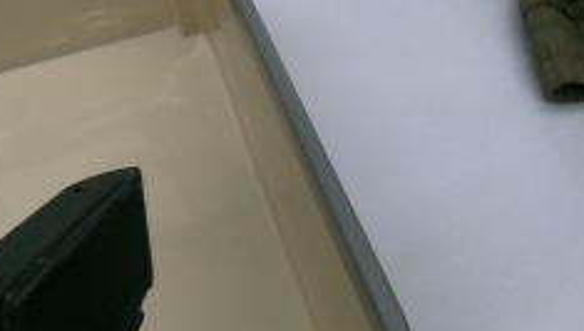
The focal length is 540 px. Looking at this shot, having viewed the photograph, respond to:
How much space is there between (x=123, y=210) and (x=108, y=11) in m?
0.22

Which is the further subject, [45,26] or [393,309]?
[45,26]

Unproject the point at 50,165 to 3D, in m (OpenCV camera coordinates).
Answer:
(-0.107, 0.000, 0.247)

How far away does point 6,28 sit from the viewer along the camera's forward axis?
27.0 cm

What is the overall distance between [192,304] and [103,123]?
4.17 inches

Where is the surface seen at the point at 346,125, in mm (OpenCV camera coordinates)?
(25, -18, 245)

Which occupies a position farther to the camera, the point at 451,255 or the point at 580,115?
the point at 580,115

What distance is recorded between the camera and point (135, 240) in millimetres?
88

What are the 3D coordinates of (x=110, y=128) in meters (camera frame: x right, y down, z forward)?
(-0.084, -0.017, 0.257)

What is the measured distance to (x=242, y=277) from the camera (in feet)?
0.67

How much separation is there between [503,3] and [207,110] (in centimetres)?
17.1

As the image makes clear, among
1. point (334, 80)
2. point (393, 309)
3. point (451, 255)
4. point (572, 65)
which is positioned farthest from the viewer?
point (334, 80)

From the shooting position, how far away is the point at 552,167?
219 mm

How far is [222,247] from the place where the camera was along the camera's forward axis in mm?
213

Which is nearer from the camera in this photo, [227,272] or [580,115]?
[227,272]

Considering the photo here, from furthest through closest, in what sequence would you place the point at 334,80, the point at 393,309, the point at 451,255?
the point at 334,80 > the point at 451,255 > the point at 393,309

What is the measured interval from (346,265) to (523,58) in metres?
0.20

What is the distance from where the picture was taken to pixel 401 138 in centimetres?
23.8

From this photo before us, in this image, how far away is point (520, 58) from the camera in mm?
260

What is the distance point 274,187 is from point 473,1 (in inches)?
6.66

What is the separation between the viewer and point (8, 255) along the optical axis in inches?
2.72

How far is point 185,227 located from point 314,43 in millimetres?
121

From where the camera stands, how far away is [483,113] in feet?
0.79
